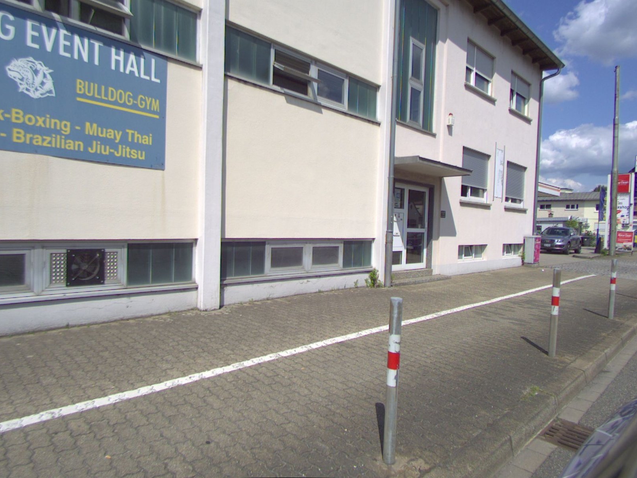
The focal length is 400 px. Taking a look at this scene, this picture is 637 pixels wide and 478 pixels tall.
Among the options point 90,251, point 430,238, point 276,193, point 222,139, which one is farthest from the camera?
point 430,238

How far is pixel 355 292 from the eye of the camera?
7.66 meters

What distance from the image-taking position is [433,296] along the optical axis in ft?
25.6

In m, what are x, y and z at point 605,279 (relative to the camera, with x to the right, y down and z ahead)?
(8.20, 1.12, 11.99)

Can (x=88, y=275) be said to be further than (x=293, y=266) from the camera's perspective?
No

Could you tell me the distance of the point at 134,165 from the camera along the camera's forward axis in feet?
16.3

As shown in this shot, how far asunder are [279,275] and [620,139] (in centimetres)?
2643

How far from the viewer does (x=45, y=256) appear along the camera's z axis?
437 centimetres

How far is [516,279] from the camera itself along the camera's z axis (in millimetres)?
10906

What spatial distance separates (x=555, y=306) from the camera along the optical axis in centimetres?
751

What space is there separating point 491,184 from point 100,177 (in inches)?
457

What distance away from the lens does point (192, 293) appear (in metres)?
5.67

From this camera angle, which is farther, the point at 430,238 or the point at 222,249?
the point at 430,238

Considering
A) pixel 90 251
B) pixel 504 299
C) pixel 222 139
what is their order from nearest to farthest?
pixel 90 251, pixel 222 139, pixel 504 299

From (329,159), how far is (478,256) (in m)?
7.34

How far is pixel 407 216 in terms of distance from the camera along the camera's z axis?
9.85m

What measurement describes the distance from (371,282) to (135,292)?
508cm

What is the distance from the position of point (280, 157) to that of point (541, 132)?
12.9m

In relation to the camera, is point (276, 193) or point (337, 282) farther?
point (337, 282)

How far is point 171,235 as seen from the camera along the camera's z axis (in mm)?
5413

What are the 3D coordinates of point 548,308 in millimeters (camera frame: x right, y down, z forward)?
(3995, 1168, 7235)

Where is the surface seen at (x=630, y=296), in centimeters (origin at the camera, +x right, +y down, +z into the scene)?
(661, 119, 893)

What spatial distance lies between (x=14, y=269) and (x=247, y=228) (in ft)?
10.3
